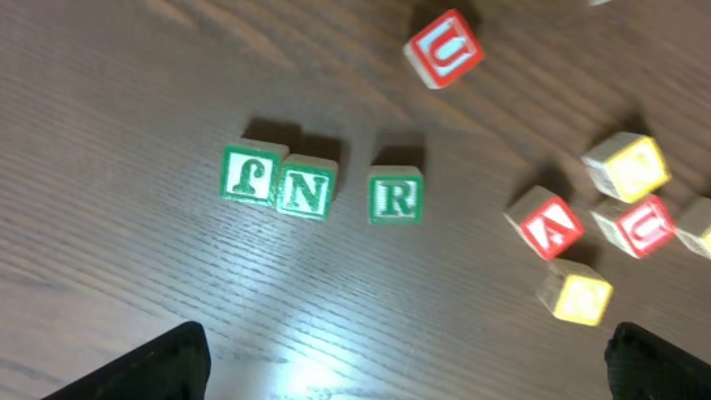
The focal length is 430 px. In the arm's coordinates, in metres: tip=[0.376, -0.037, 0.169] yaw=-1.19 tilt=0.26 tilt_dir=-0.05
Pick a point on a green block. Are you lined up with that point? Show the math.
Green block: pixel (396, 181)
Going straight down, the gripper lands at: (373, 200)
Error right in the picture ~ 0.013 m
Error up in the picture ~ 0.011 m
Picture right, in the arm's axes = (cos(yaw), sin(yaw)) = (cos(-1.19), sin(-1.19)) = (0.372, -0.928)
Picture up, in the arm's axes = (-sin(yaw), cos(yaw)) = (0.928, 0.372)
Move = error right * picture right + error up * picture up = 0.013 * (0.372, -0.928) + 0.011 * (0.928, 0.372) = (0.015, -0.008) m
Goal = tip + move = (0.376, -0.037) + (0.015, -0.008) = (0.391, -0.045) m
Length of the move = sqrt(0.015**2 + (-0.008)**2) = 0.017 m
Lined up (within 0.02 m)? 0.017 < 0.02, so yes
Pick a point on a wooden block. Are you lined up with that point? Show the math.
Wooden block: pixel (625, 163)
Going straight down, the gripper lands at: (373, 200)
Error right in the picture ~ 0.146 m
Error up in the picture ~ 0.021 m
Picture right, in the arm's axes = (cos(yaw), sin(yaw)) = (cos(-1.19), sin(-1.19)) = (0.372, -0.928)
Picture up, in the arm's axes = (-sin(yaw), cos(yaw)) = (0.928, 0.372)
Move = error right * picture right + error up * picture up = 0.146 * (0.372, -0.928) + 0.021 * (0.928, 0.372) = (0.074, -0.128) m
Goal = tip + move = (0.376, -0.037) + (0.074, -0.128) = (0.450, -0.165) m
Length of the move = sqrt(0.074**2 + (-0.128)**2) = 0.148 m
Lined up (within 0.02 m)? 0.148 >= 0.02, so no
